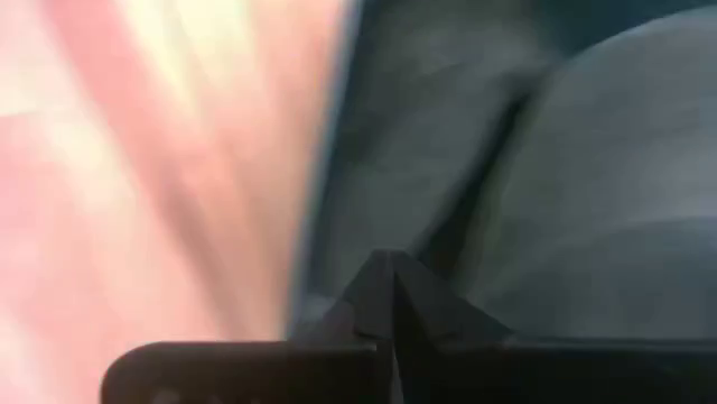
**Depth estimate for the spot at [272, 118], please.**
19.2 cm

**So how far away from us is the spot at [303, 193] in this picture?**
20.0 cm

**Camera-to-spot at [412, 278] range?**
8.4 cm

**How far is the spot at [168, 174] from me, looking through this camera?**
17.9 cm

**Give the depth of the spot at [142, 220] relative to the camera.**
17.7 cm

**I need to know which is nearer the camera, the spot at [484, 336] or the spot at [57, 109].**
the spot at [484, 336]

